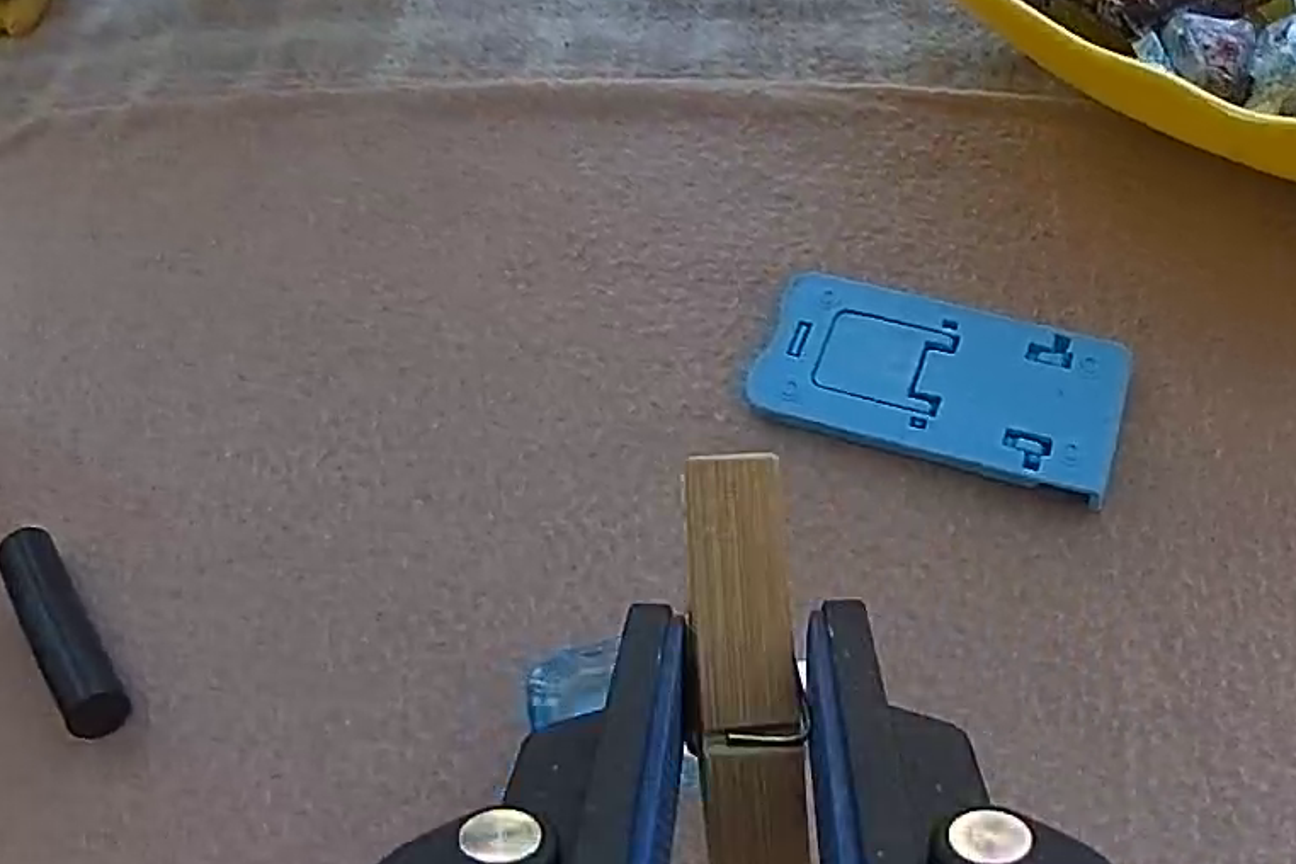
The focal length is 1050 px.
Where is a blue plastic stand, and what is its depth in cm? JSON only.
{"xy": [941, 381], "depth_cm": 21.7}
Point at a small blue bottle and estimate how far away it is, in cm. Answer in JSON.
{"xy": [572, 681], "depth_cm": 18.1}
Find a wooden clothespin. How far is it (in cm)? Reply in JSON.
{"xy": [742, 643], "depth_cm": 11.5}
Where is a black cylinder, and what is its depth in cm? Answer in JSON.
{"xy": [62, 630], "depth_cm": 18.9}
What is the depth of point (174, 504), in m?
0.22
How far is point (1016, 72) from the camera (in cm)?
27.6
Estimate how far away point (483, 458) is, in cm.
22.2
